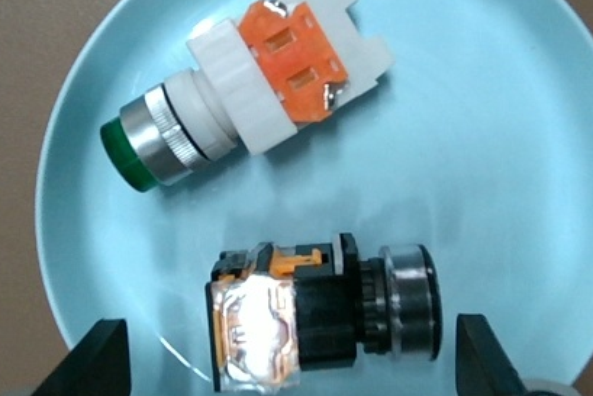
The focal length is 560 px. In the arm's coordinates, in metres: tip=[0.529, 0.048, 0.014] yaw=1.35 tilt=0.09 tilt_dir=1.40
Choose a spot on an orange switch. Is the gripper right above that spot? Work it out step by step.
Orange switch: pixel (319, 315)
Spot straight below the gripper: (296, 330)
Offset right in the picture ≈ 0.006 m
Offset up in the picture ≈ 0.008 m
Picture right, in the arm's axes = (cos(yaw), sin(yaw)) = (cos(1.35), sin(1.35)) = (0.219, 0.976)
Picture up, in the arm's axes = (-sin(yaw), cos(yaw)) = (-0.976, 0.219)
Move = offset right × picture right + offset up × picture up = 0.006 × (0.219, 0.976) + 0.008 × (-0.976, 0.219) = (-0.006, 0.008) m
Goal = tip + move = (0.529, 0.048) + (-0.006, 0.008) = (0.523, 0.056) m
Length of the move = √((-0.006)² + 0.008²) = 0.010 m
Lined up (within 0.02 m)? 0.010 < 0.02, so yes
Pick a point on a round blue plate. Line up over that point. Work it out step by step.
Round blue plate: pixel (542, 97)
Spot straight below the gripper: (296, 330)
Offset right in the picture ≈ 0.085 m
Offset up in the picture ≈ 0.065 m
Picture right, in the arm's axes = (cos(yaw), sin(yaw)) = (cos(1.35), sin(1.35)) = (0.219, 0.976)
Picture up, in the arm's axes = (-sin(yaw), cos(yaw)) = (-0.976, 0.219)
Move = offset right × picture right + offset up × picture up = 0.085 × (0.219, 0.976) + 0.065 × (-0.976, 0.219) = (-0.045, 0.097) m
Goal = tip + move = (0.529, 0.048) + (-0.045, 0.097) = (0.484, 0.145) m
Length of the move = √((-0.045)² + 0.097²) = 0.107 m
Lined up to begin with (within 0.02 m)? 0.107 ≥ 0.02, so no
